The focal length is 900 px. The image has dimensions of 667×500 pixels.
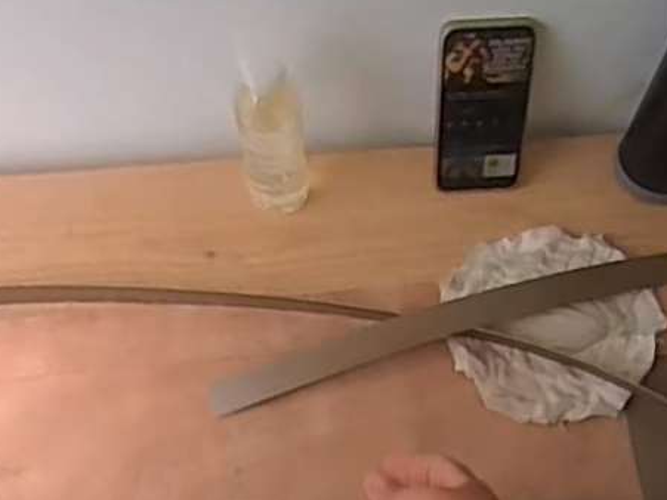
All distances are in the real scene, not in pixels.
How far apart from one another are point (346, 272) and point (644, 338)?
0.848ft

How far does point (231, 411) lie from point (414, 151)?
327 millimetres

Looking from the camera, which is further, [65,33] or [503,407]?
[65,33]

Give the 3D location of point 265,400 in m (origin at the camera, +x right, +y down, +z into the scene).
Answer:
(-0.055, 0.122, 0.729)

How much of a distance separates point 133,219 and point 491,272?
32.6 centimetres

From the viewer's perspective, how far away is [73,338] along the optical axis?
0.768m

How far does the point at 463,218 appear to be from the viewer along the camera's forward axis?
2.711 feet

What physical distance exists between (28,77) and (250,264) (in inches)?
14.73

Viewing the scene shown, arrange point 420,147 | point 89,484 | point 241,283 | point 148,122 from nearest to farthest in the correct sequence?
1. point 89,484
2. point 241,283
3. point 420,147
4. point 148,122

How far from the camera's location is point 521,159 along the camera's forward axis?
2.738 ft

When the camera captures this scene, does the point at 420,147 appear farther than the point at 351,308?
Yes

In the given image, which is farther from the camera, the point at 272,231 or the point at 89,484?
the point at 272,231

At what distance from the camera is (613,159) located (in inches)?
32.83

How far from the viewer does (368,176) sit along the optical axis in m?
0.876

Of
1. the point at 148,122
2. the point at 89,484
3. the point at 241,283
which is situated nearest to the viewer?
the point at 89,484

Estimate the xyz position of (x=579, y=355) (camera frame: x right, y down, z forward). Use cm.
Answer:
(20.3, 8.7, 73.6)

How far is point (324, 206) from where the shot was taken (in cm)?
84.2

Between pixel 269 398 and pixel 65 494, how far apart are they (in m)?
0.174

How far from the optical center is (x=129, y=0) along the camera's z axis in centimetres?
96.0

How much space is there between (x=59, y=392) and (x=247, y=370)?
0.508ft

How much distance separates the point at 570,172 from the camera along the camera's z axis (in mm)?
842

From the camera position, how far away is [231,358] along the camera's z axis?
0.747 meters

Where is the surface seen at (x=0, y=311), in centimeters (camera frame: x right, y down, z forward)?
(-28.5, 5.3, 78.4)
